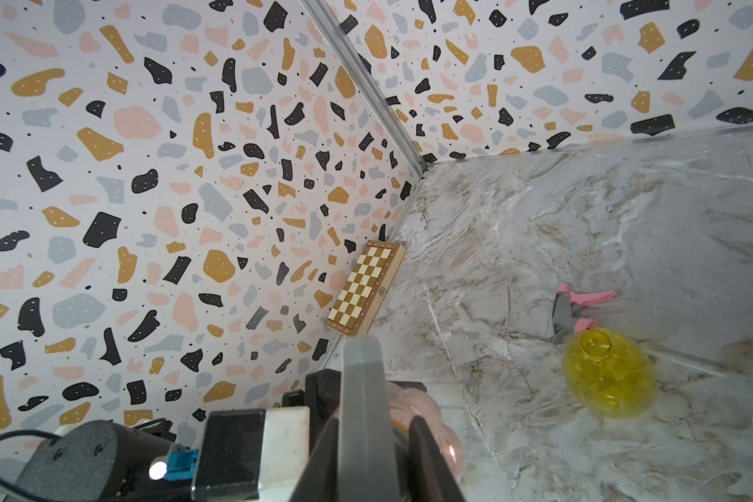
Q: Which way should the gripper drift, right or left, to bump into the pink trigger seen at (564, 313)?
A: Right
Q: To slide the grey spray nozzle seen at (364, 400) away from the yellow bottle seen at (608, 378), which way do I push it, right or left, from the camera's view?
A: Left
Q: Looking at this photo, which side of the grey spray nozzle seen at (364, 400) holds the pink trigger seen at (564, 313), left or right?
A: Right
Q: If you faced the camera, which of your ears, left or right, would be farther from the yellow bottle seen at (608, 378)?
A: Right
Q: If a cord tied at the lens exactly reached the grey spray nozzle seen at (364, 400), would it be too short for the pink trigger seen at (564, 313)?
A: Yes
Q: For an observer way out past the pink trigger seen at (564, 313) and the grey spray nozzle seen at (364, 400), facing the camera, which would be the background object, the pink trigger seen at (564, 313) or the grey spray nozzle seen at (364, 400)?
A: The grey spray nozzle
